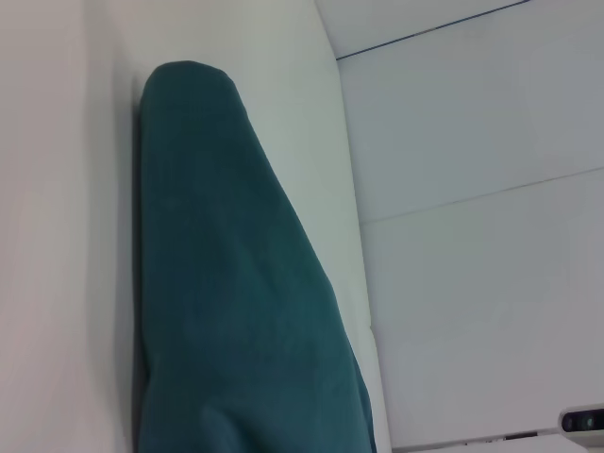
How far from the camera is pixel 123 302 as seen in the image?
0.265m

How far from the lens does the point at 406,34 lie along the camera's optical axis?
3.622 feet

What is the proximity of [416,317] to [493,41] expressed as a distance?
52.3 cm

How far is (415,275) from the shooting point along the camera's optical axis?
3.015 feet

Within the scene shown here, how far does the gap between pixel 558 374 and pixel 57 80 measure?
0.749 meters

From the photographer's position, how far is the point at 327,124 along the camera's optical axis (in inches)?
35.54

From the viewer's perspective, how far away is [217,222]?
268 millimetres

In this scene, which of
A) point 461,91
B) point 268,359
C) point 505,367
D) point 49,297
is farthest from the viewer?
point 461,91

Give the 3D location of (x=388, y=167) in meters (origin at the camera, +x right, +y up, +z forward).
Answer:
(0.164, 0.111, 1.018)

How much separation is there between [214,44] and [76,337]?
1.003 ft

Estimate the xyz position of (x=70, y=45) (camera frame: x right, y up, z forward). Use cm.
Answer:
(-10.5, 8.6, 27.0)

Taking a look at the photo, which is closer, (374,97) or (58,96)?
(58,96)

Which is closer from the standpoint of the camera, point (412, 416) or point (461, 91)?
point (412, 416)

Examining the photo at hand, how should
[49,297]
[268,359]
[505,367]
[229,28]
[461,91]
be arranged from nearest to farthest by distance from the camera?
[49,297], [268,359], [229,28], [505,367], [461,91]

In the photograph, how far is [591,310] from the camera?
80.1 cm

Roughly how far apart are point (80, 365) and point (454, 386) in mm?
699

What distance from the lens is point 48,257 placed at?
22.3cm

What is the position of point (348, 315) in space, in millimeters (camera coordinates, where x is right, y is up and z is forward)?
(70, -112, 756)

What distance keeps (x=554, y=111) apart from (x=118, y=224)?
85.5cm

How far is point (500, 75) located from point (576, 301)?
1.362 ft

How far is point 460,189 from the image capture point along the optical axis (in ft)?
3.107

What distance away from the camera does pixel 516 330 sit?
2.713 feet

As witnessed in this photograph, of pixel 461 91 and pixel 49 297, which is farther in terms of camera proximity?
pixel 461 91
